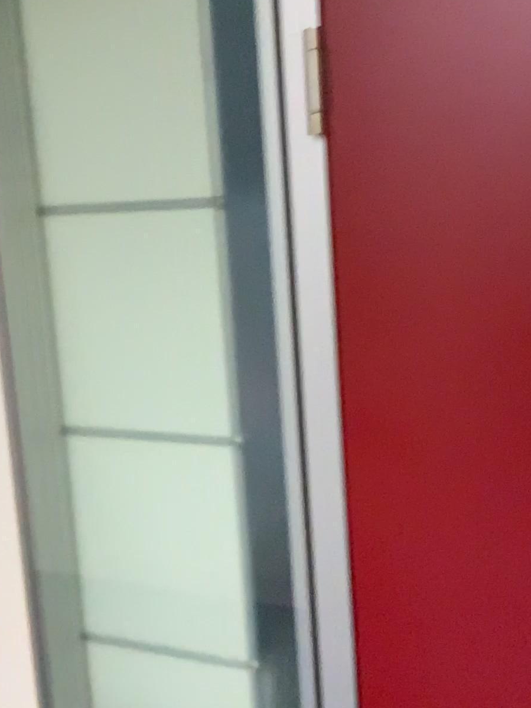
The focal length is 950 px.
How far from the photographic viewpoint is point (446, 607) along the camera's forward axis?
1.19 m

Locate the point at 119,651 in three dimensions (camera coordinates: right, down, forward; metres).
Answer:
(-0.24, 0.49, 1.57)

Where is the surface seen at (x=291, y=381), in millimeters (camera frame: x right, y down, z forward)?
(33, 34, 1210)

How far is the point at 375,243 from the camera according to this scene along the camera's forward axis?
1134mm

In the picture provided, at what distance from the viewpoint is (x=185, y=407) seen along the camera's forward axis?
4.67ft

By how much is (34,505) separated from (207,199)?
0.55 metres

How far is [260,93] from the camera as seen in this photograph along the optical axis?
3.91ft

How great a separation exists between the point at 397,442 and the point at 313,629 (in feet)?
0.95

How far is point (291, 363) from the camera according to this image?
1.21 m

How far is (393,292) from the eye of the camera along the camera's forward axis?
114 centimetres

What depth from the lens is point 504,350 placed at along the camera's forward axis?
110 centimetres

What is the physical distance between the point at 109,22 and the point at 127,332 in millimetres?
454

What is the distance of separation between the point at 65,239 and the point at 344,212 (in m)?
0.51

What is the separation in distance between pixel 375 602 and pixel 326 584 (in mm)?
66

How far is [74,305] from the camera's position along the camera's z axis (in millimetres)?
1462

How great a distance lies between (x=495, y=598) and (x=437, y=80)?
2.02 feet

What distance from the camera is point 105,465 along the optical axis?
1.50m

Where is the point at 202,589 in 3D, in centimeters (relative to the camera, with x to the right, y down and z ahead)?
(-10, 36, 147)
